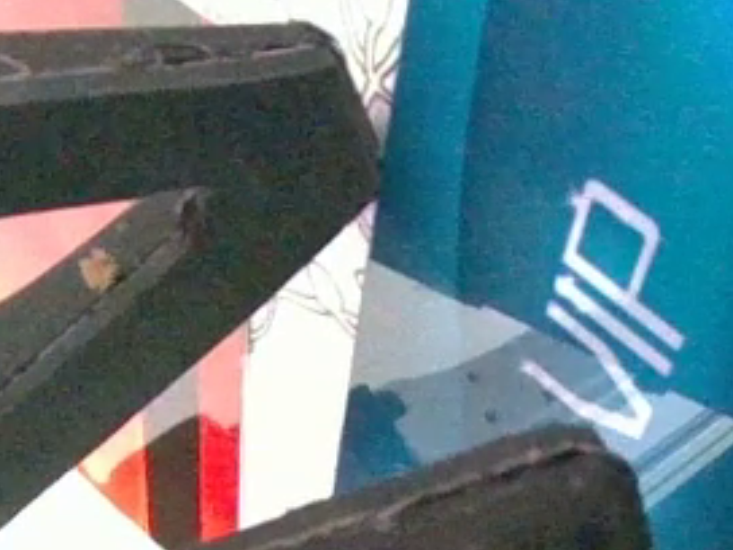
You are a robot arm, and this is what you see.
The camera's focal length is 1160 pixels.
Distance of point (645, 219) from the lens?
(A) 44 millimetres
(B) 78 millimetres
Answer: B
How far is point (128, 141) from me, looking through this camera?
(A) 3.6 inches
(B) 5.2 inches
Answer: A
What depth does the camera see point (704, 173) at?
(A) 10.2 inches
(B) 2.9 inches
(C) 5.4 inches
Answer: B
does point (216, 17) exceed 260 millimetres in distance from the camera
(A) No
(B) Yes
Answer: A
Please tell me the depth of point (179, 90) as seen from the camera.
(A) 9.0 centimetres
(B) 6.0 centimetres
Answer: A
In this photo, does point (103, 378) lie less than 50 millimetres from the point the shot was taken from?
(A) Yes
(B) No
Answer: B
